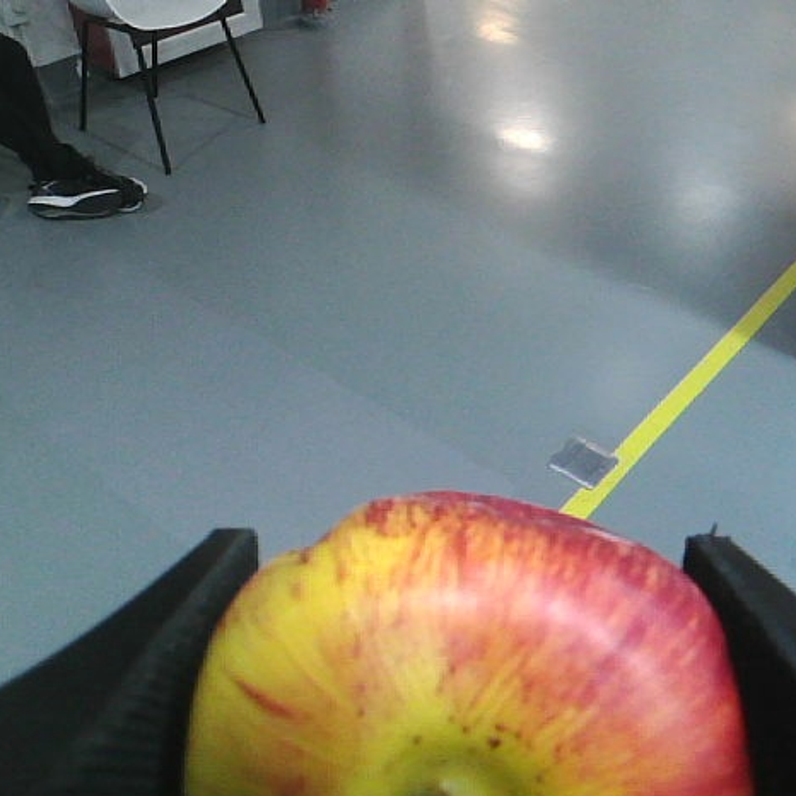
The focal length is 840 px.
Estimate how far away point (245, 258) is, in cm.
235.9
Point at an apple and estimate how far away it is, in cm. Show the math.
Position in the image: (467, 656)
Endpoints: (207, 655), (726, 655)
Size in the image = 726 - 207 = 519 px
Real size ≈ 5.9 cm
Distance = focal length · real size / size in the image = 840 · 5.9 / 519 = 9.5 cm
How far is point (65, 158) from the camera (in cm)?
242.6
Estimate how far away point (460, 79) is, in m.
3.316
